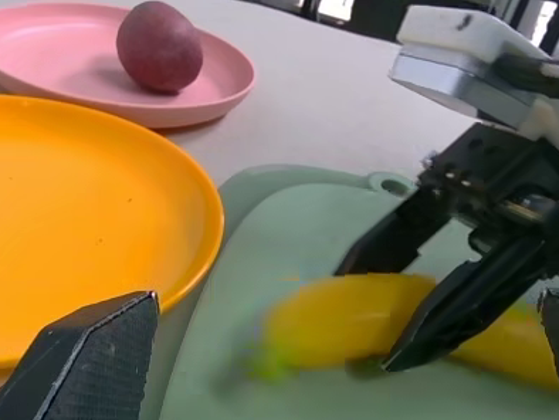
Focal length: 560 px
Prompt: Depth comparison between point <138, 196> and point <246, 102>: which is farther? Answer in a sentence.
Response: Out of point <138, 196> and point <246, 102>, the one further from the camera is point <246, 102>.

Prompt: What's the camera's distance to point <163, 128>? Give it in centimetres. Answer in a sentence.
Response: Looking through the camera, point <163, 128> is about 37.5 cm away.

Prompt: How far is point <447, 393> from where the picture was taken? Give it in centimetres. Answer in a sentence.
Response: In this image, the depth of point <447, 393> is roughly 21.9 cm.

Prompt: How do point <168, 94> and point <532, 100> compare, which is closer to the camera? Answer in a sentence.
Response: In this photo, of point <168, 94> and point <532, 100>, the one closer to the camera is point <532, 100>.

